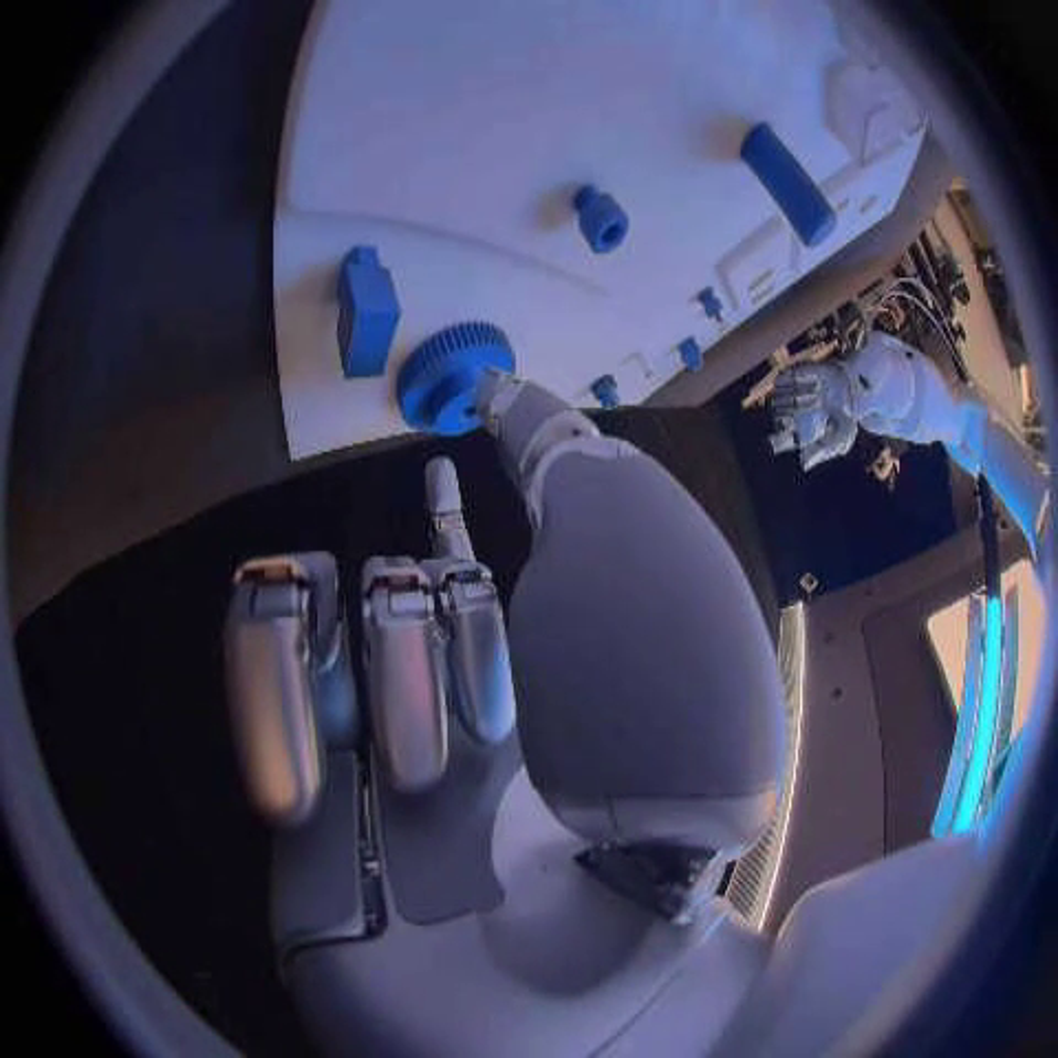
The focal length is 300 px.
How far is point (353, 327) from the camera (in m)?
0.061
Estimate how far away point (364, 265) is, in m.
0.063
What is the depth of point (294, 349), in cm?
7.9
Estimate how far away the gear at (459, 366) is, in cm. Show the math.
Physical size: about 5.3 cm
Endpoints: (418, 428), (489, 322)
Size in the image = sqrt((489 - 418)^2 + (428 - 322)^2) = 128 px
Depth = focal length * physical size / size in the image = 300 * 5.3 / 128 = 12.4 cm
